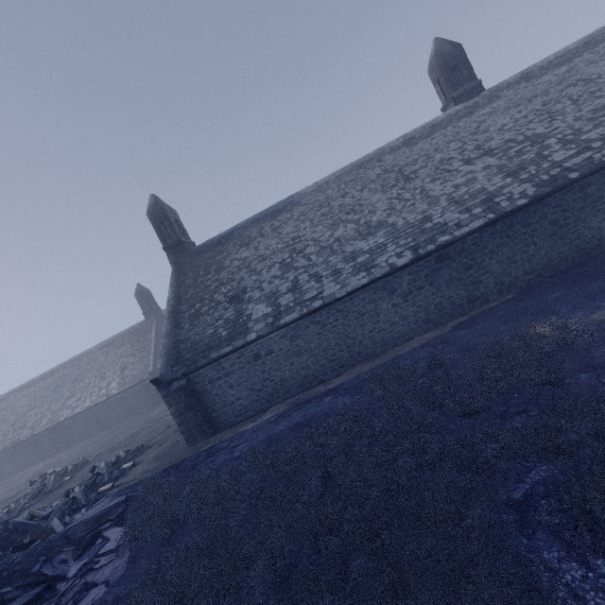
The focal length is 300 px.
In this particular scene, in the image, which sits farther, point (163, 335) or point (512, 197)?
point (163, 335)

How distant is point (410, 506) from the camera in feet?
14.0

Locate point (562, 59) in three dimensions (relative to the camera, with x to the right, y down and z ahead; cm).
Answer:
(1407, -1315, 1634)

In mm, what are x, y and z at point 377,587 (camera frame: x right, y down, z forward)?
(853, 3233, 3432)

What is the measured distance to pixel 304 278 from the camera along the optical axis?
525 inches

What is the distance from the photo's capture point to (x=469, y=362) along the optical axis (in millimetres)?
8125

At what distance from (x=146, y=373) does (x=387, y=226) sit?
91.3 ft

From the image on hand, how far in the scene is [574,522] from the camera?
10.7 feet

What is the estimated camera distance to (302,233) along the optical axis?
50.5ft

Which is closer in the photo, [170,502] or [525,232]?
[170,502]

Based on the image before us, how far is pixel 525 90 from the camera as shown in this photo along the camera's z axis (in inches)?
632

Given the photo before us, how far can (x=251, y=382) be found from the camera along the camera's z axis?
41.5 feet

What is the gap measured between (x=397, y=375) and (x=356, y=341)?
3.64 metres

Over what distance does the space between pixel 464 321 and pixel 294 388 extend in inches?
279

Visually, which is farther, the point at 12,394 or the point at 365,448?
the point at 12,394

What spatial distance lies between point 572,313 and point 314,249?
31.3 ft

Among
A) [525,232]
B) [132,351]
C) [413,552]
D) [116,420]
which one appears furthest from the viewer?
[132,351]

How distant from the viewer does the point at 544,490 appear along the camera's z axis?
3.96 m

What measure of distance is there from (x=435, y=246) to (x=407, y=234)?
4.44 ft

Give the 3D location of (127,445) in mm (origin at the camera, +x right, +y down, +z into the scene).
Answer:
(-10987, 8973, 18953)

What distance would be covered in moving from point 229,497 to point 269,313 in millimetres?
7156

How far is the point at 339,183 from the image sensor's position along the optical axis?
1719cm

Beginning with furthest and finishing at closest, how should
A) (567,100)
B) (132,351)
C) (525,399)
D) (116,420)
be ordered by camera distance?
(132,351)
(116,420)
(567,100)
(525,399)
